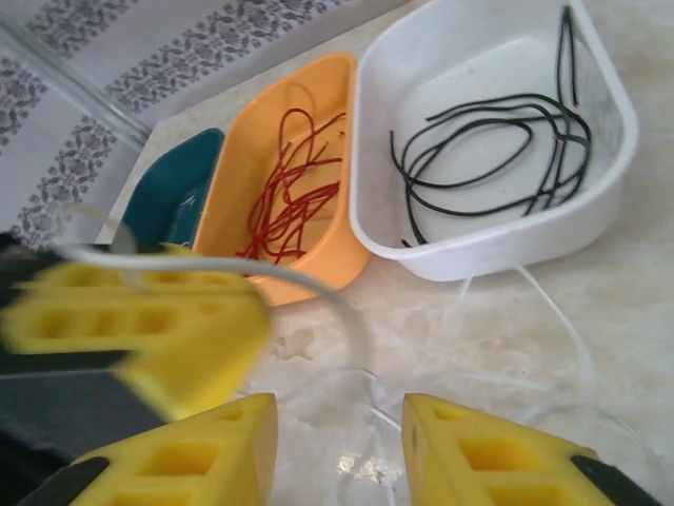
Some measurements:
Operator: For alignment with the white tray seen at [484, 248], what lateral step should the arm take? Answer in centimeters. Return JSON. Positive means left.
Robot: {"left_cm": -8.0}
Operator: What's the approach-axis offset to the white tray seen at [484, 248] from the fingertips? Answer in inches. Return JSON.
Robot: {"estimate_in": 5.3}
